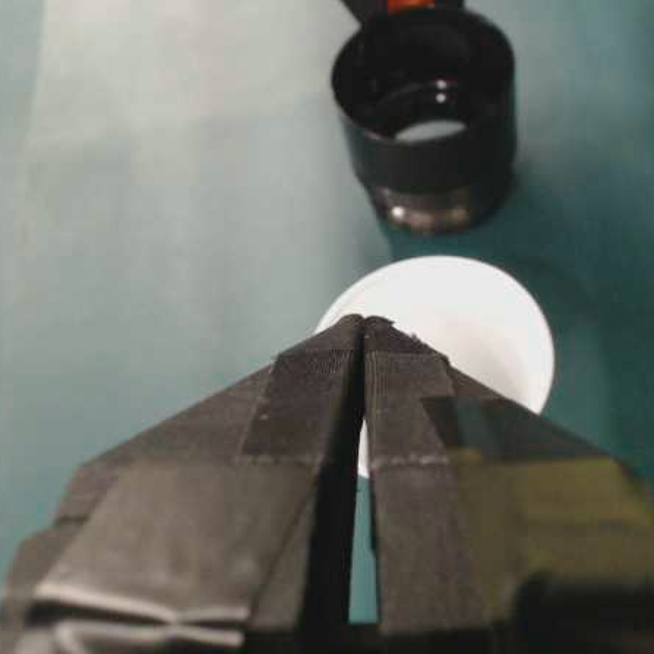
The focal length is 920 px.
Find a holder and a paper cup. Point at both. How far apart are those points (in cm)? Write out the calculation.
Holder: at (425, 119), depth ~ 38.1 cm
Paper cup: at (483, 332), depth ~ 34.9 cm
Gap across the image ~ 9.2 cm
Depth gap = 38.1 - 34.9 = 3.2 cm
Total distance = sqrt(gap across the image**2 + depth gap**2) = sqrt(9.2**2 + 3.2**2) = 9.7 cm
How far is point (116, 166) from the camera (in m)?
0.442
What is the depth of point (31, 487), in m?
0.360
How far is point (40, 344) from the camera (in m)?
0.394
